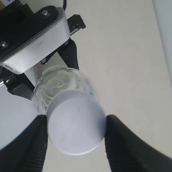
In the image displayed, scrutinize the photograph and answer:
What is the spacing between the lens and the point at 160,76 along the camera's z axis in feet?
1.42

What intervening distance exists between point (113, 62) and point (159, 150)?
0.23m

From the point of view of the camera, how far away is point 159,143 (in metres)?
0.43

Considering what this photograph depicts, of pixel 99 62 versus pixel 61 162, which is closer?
pixel 61 162

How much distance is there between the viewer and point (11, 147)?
78mm

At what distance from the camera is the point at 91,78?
1.208 ft

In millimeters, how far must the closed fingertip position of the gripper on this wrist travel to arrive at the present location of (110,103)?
269

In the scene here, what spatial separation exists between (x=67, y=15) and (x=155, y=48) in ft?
0.73

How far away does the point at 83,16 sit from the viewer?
0.36 metres

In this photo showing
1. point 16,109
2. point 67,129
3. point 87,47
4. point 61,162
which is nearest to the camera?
point 61,162

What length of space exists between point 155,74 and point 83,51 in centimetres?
18.3

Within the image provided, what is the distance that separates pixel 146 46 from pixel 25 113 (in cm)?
30.6

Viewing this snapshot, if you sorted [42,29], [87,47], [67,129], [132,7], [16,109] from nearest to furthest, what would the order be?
[67,129] < [42,29] < [16,109] < [87,47] < [132,7]

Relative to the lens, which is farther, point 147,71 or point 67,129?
point 147,71

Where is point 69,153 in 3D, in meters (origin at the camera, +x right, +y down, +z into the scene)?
(-0.007, 0.028, 0.074)

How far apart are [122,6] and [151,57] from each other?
13.5 centimetres

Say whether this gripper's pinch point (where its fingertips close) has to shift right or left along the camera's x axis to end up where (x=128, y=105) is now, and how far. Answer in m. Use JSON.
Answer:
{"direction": "right", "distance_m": 0.100}

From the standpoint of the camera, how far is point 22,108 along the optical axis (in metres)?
0.32

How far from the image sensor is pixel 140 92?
413 mm

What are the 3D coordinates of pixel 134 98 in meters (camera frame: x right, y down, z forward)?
(0.107, 0.027, 0.406)

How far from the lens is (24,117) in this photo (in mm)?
316

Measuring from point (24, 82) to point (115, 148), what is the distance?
0.16 m

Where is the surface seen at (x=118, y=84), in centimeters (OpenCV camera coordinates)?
(7.0, -0.4, 39.1)

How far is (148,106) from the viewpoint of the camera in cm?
42.0

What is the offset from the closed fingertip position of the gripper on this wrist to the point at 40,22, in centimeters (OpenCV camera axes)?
(-3.2, -8.3, 2.4)

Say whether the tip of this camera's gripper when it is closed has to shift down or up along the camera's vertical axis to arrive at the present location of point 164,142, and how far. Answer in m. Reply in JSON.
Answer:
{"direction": "down", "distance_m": 0.103}

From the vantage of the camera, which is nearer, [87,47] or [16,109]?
[16,109]
